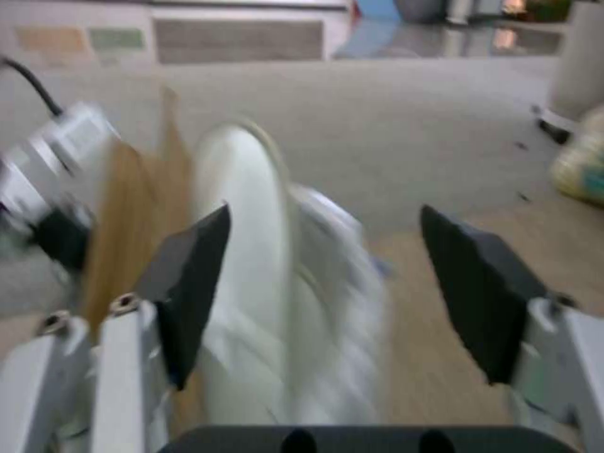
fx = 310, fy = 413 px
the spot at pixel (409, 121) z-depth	1.66m.
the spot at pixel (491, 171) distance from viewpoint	1.28m.
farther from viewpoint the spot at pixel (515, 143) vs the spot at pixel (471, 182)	The spot at pixel (515, 143).
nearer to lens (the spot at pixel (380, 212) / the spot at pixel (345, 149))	The spot at pixel (380, 212).
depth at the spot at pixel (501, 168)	1.29m.
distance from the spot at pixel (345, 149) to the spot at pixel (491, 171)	0.62m.
